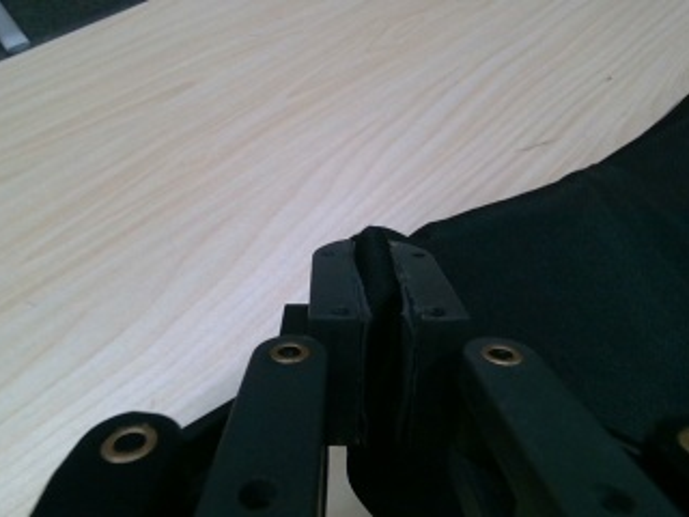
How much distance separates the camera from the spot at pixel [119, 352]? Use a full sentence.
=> From the lens, the spot at pixel [119, 352] is about 20.2 cm away.
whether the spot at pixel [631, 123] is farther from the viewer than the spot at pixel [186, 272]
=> yes
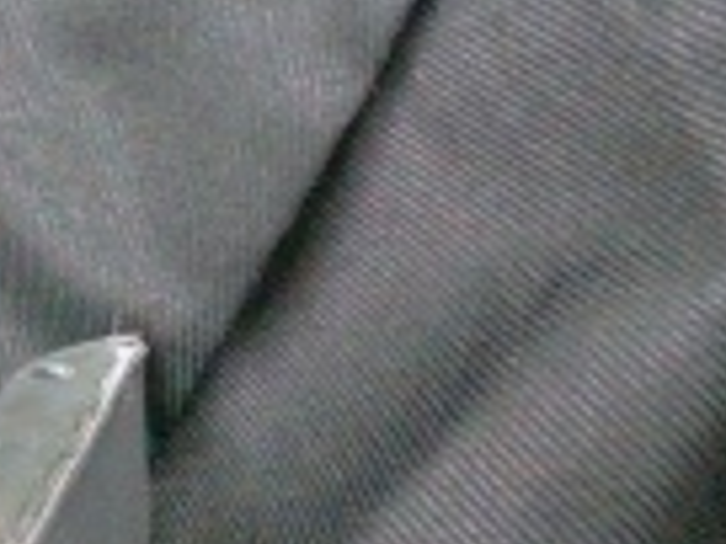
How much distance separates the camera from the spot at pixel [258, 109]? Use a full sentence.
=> From the lens, the spot at pixel [258, 109] is about 10.9 cm away.
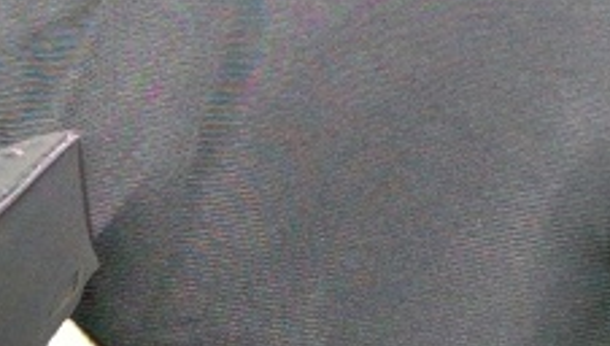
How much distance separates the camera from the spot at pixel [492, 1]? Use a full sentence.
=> From the lens, the spot at pixel [492, 1] is about 11.9 cm away.
